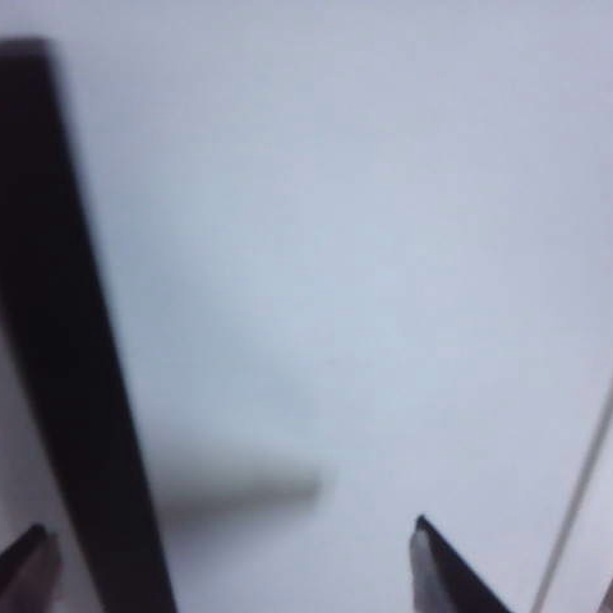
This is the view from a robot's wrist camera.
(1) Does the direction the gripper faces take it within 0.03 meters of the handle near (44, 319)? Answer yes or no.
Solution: no
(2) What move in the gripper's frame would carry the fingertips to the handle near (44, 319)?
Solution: 0.028 meters to the left; 0.034 meters up; 0.013 meters forward
